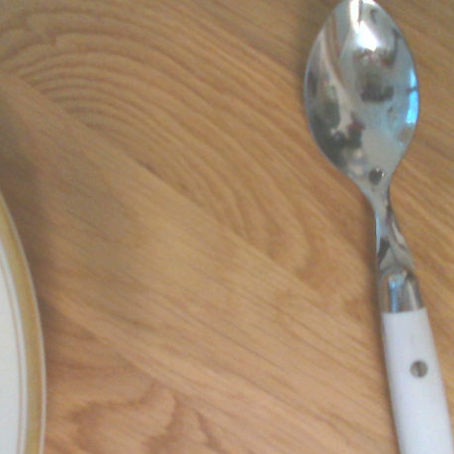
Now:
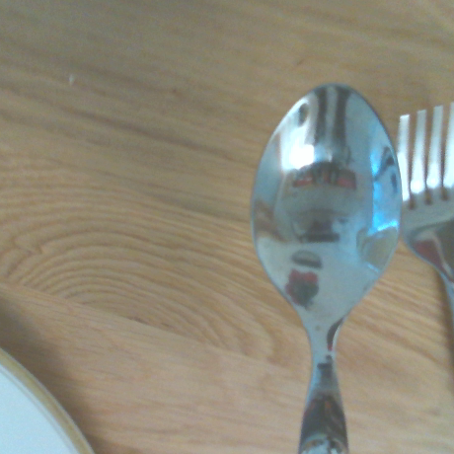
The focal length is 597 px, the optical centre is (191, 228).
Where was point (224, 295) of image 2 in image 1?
[267, 173]
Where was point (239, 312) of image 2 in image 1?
[279, 200]
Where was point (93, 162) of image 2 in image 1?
out of view
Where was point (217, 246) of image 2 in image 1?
[279, 107]
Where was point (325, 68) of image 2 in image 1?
out of view
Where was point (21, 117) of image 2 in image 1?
out of view
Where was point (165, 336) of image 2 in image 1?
[176, 200]
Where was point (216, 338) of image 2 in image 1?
[240, 223]
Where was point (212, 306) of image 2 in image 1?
[248, 182]
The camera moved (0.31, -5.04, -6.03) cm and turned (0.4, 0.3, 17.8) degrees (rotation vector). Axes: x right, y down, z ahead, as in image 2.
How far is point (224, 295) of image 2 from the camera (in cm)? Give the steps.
In image 1: (267, 173)
Lens distortion: small
Without the rotation = (267, 173) rotated by (-0.4, -0.3, -17.8) degrees = (244, 157)
Disparity in y = 157 - 295 = -138 px
Pixels from centre = 157 - 228 = -71 px
Depth = (focal length × move down - pixels from centre × move ahead) / disparity = (597 × (-5.04) - (-71) × (-6.03)) / (-138) = (-3008.88 - 428.13) / (-138) = -3437.01 / (-138) = 24.9 cm
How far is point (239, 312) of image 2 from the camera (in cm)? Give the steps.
In image 1: (279, 200)
Lens distortion: small
Without the rotation = (279, 200) rotated by (-0.4, -0.3, -17.8) degrees = (264, 179)
Disparity in y = 179 - 312 = -133 px
Pixels from centre = 179 - 228 = -49 px
Depth = (focal length × move down - pixels from centre × move ahead) / disparity = (597 × (-5.04) - (-49) × (-6.03)) / (-133) = (-3008.88 - 295.47) / (-133) = -3304.35 / (-133) = 24.8 cm
